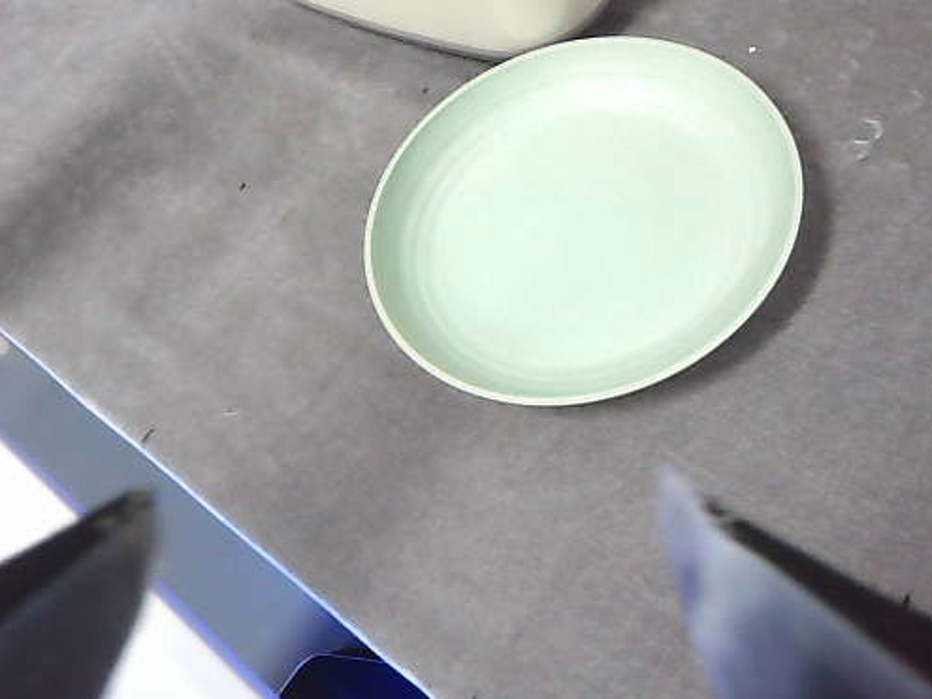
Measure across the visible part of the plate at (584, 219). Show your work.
True size ≈ 19.5 cm
Edges: (382, 321), (785, 120)
Size in pixels = √((785 - 382)² + (321 - 120)²) = 450 px
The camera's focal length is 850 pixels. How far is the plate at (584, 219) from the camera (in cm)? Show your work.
Distance from the camera = focal length × true size / size in pixels = 850 × 19.5 / 450 = 36.8 cm
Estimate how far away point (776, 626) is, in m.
0.102
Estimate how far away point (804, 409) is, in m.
0.335
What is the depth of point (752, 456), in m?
0.334
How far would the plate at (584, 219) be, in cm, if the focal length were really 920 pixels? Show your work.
Distance from the camera = focal length × true size / size in pixels = 920 × 19.5 / 450 = 39.9 cm
